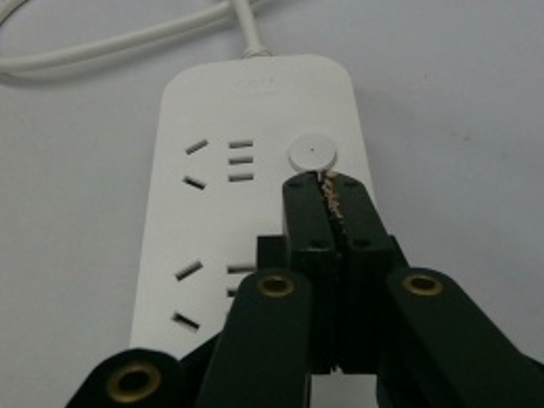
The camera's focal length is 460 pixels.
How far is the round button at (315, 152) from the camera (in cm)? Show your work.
Physical span: about 1.4 cm
Opposite edges: (289, 152), (335, 152)
Span in pixels = 335 - 289 = 46 px
Distance from the camera = focal length * physical span / span in pixels = 460 * 1.4 / 46 = 14.0 cm
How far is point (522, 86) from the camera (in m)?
0.189
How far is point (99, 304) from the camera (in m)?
0.151
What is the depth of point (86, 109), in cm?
20.1
